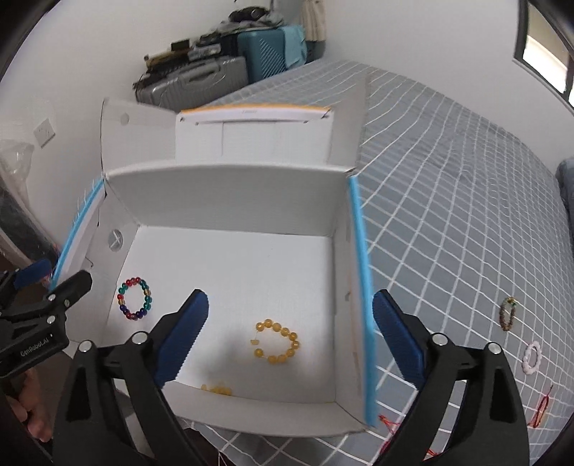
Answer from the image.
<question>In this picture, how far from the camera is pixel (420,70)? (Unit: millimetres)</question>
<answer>It's roughly 701 mm from the lens.</answer>
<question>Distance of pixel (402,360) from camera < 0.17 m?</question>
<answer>Yes.</answer>
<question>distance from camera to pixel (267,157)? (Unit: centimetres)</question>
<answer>Depth: 43 cm.</answer>
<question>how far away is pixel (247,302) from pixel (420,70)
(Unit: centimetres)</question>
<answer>Just about 118 cm.</answer>
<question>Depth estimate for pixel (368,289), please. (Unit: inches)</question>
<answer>6 in or so.</answer>
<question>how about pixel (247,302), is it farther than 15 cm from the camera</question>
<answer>Yes.</answer>
